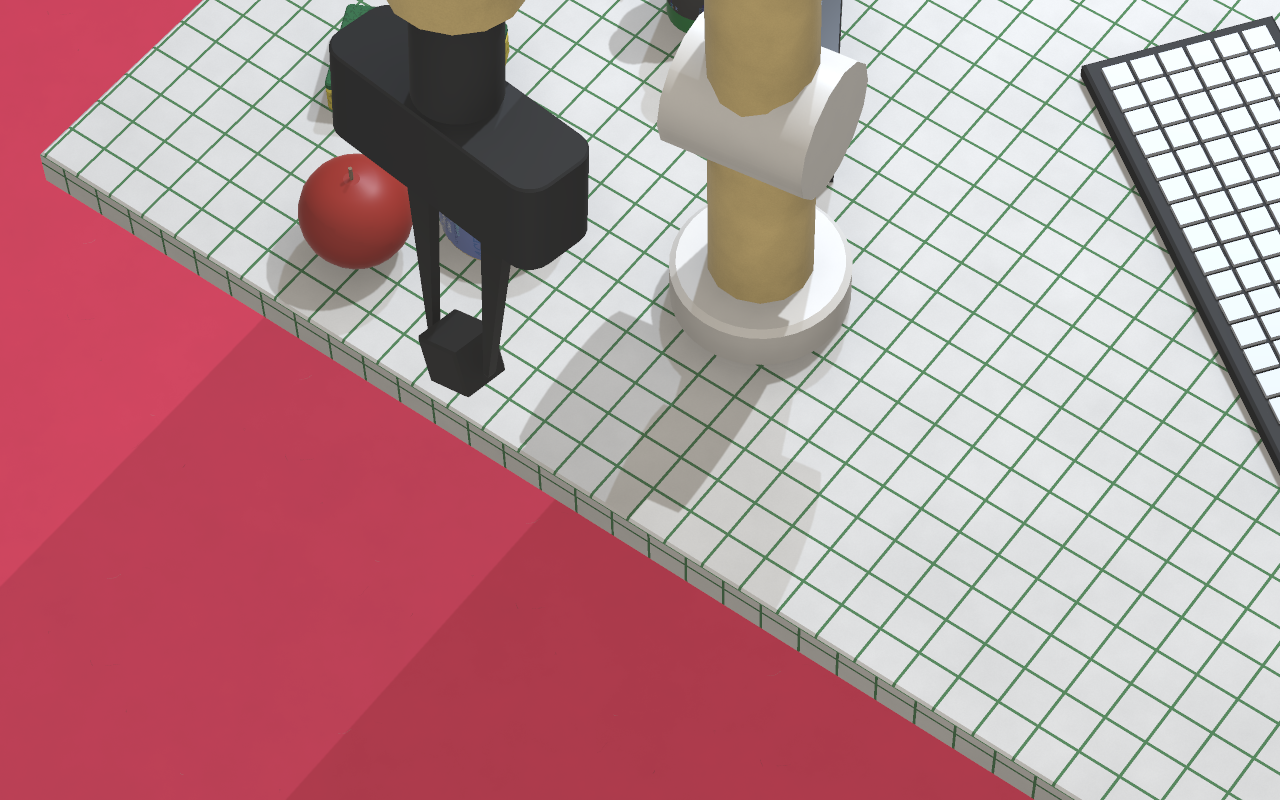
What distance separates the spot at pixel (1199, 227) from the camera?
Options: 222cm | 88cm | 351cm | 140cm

222cm

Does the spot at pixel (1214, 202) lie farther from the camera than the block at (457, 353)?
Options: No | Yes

Yes

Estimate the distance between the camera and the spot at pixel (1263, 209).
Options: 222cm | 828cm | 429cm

222cm

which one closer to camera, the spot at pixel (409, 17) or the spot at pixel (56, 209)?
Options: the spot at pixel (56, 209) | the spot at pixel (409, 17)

the spot at pixel (409, 17)

